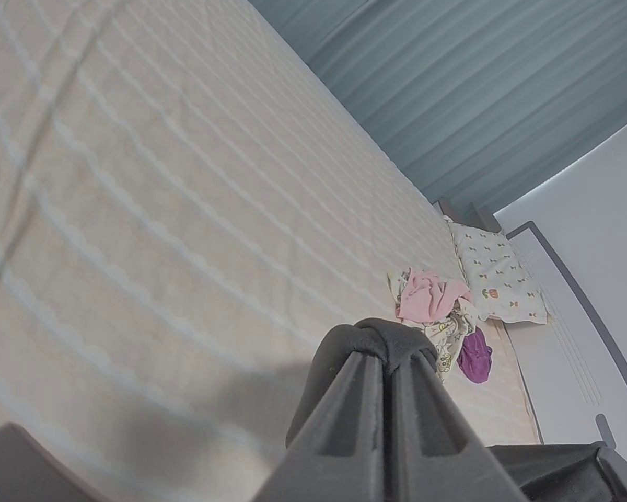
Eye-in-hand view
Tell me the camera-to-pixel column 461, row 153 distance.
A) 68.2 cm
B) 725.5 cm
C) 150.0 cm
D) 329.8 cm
C) 150.0 cm
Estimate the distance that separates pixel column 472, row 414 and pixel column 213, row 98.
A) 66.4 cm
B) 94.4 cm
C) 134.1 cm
B) 94.4 cm
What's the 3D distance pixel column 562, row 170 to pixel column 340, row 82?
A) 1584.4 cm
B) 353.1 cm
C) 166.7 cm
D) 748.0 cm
C) 166.7 cm
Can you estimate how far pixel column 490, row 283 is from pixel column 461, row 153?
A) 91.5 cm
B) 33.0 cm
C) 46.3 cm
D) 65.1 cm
A) 91.5 cm
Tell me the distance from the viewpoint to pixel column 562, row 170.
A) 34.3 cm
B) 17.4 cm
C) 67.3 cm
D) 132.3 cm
D) 132.3 cm
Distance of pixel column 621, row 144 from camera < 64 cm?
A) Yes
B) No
B) No
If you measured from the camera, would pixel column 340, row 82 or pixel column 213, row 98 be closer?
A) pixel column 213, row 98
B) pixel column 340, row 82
A) pixel column 213, row 98
